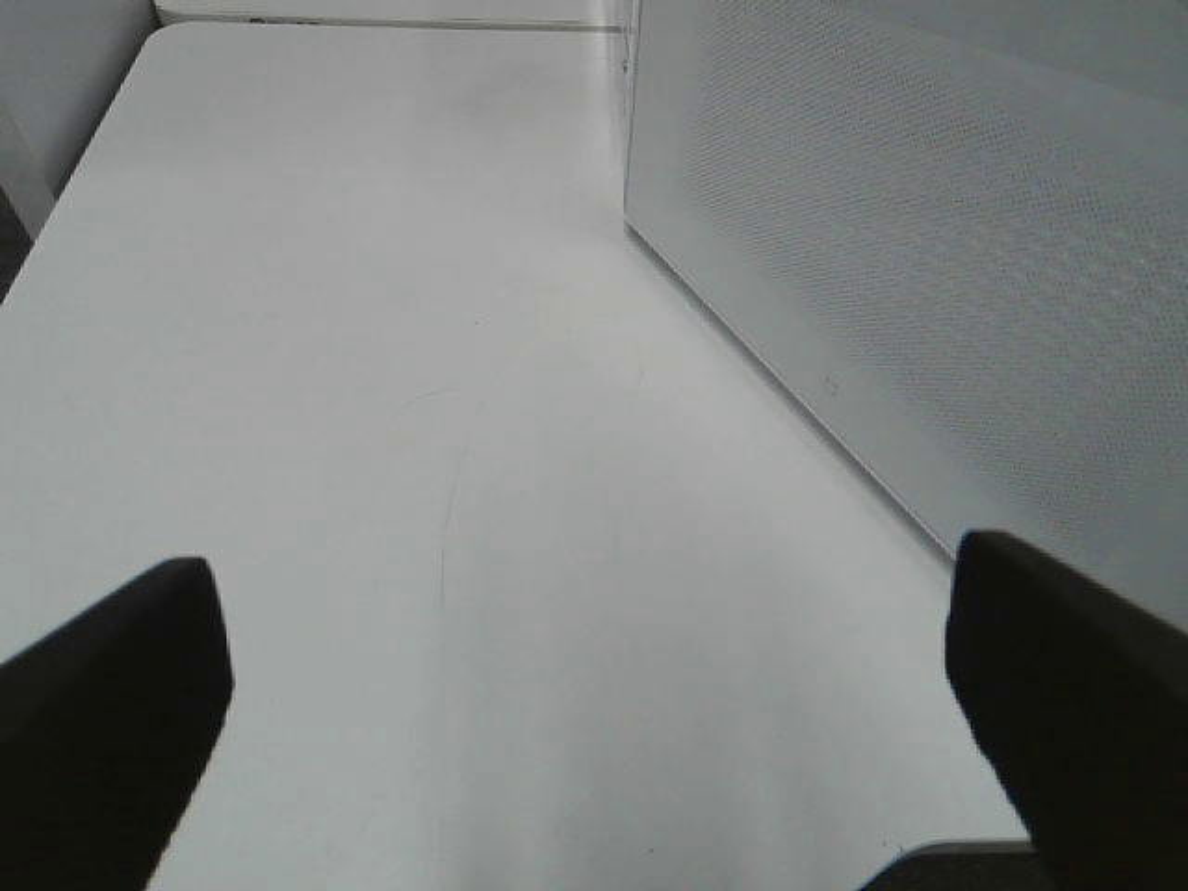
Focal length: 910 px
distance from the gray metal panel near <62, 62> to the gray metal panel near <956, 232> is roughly 21 inches
